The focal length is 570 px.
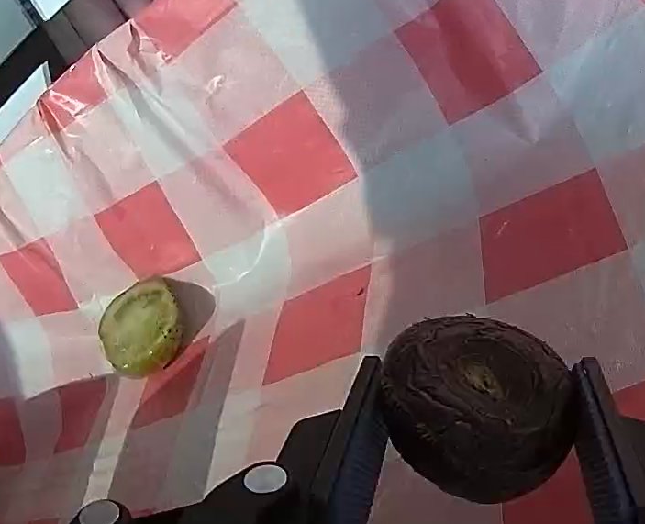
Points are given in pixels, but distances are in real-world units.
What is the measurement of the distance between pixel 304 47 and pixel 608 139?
154 mm

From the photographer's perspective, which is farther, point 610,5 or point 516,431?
point 610,5

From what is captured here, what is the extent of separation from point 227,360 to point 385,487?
143mm

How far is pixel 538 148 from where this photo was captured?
24.3 cm

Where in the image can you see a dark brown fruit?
[477, 406]

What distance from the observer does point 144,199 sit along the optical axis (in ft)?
1.083

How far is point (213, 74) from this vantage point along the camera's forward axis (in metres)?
0.288

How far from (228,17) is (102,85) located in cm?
8.7

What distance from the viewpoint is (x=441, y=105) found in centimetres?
26.5

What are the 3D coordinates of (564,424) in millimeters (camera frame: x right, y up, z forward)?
(43, -31, 95)

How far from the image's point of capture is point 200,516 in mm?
75

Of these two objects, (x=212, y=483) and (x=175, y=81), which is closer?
(x=212, y=483)

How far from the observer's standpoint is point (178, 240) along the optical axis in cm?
34.1

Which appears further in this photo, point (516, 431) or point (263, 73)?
point (263, 73)

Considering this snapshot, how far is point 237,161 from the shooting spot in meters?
0.312

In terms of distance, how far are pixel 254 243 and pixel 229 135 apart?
0.216ft

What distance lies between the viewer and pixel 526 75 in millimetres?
235

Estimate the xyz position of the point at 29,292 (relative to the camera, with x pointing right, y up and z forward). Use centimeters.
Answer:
(-22.3, -2.4, 38.4)
